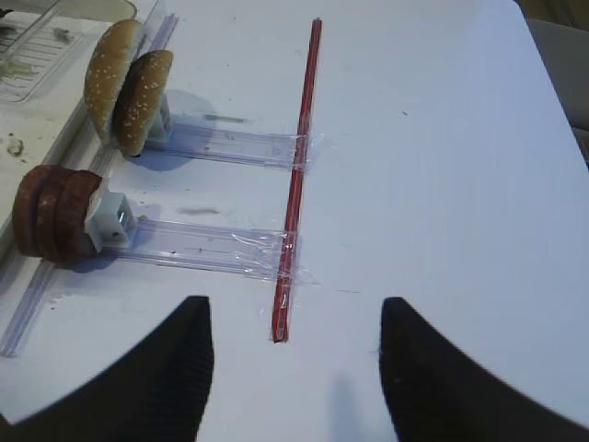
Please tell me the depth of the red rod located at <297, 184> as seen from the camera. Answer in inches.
approximately 14.0 in
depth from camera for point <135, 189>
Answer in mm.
approximately 347 mm
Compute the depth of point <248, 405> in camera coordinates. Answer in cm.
approximately 25.7 cm
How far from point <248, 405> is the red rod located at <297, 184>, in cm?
approximately 16.6 cm
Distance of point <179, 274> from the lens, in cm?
approximately 30.6 cm
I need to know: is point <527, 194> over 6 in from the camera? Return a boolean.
true
